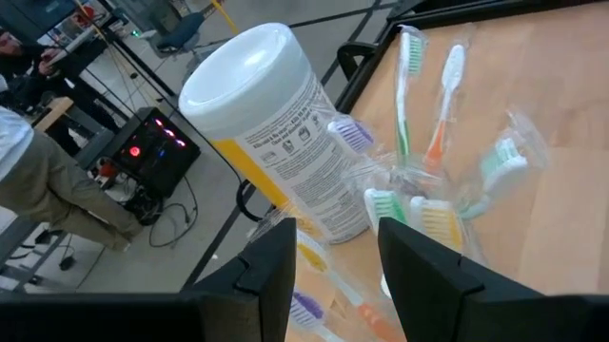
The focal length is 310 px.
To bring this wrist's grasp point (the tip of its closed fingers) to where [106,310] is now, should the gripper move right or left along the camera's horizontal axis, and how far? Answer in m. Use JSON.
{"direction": "left", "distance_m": 0.033}

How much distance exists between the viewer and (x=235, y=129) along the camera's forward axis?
218 mm

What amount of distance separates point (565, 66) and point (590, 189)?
0.16 meters

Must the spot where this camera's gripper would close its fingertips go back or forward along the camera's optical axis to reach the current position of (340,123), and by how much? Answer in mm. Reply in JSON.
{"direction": "forward", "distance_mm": 62}

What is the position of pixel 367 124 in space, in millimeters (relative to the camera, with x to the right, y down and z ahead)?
(86, -70, 439)

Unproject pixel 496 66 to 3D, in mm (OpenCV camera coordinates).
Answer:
(241, -137, 388)

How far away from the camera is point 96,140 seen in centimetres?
209.8

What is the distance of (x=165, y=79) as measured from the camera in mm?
3315

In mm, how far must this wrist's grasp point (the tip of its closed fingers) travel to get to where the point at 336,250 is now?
242

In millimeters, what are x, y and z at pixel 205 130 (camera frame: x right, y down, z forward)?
(-75, -32, 228)

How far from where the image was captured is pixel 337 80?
2.14 m

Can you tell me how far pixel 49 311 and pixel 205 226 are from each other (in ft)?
6.38

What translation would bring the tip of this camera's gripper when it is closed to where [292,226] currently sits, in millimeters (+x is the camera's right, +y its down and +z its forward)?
(-15, -2, -12)

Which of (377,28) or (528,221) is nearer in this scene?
(528,221)

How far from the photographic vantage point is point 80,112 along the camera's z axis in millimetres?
2061

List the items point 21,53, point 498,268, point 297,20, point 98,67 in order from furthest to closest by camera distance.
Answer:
1. point 297,20
2. point 98,67
3. point 21,53
4. point 498,268

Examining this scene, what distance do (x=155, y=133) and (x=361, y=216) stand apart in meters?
2.21

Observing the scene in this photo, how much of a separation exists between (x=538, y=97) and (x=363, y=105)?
0.21 m

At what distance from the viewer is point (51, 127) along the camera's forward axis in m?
2.02

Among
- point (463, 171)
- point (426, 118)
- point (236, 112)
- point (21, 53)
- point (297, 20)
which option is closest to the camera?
point (236, 112)

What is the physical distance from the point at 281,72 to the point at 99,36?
2.87m

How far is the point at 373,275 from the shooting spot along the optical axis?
0.30 meters

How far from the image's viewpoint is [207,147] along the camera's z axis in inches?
95.42

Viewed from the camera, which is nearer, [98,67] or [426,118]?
[426,118]

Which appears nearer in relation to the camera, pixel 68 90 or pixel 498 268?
pixel 498 268

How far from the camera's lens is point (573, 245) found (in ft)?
0.79

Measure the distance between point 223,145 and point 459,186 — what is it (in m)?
0.24
